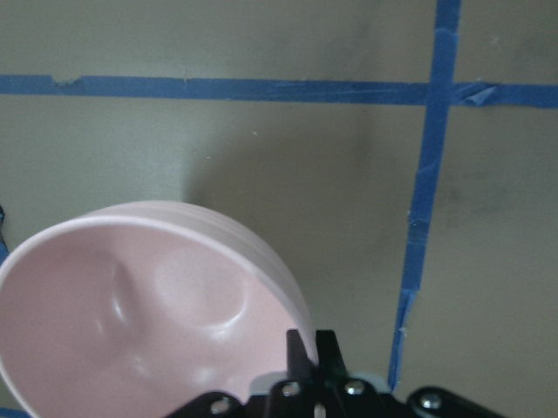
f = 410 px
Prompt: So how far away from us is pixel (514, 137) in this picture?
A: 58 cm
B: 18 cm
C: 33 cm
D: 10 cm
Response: B

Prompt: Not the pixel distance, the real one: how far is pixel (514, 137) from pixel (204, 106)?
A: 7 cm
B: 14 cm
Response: B

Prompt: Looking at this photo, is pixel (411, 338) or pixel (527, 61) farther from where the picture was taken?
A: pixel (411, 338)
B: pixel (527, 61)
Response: A

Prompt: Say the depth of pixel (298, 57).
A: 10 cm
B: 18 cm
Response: B

